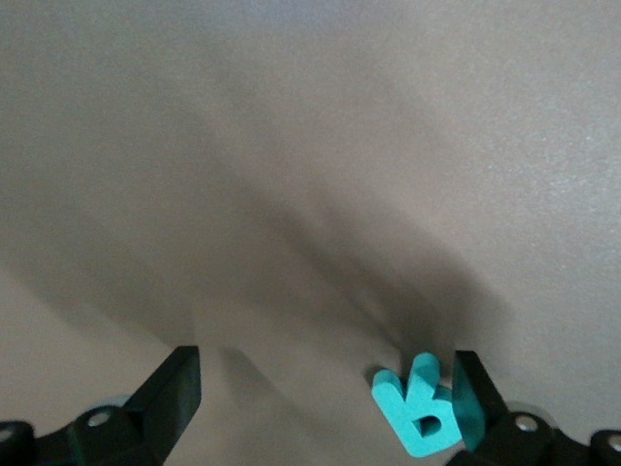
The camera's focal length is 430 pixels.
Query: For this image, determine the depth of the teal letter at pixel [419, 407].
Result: approx. 14.9 cm
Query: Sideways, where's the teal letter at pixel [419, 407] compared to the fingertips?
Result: right 3.3 cm
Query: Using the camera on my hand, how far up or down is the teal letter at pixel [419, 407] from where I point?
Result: down 0.6 cm
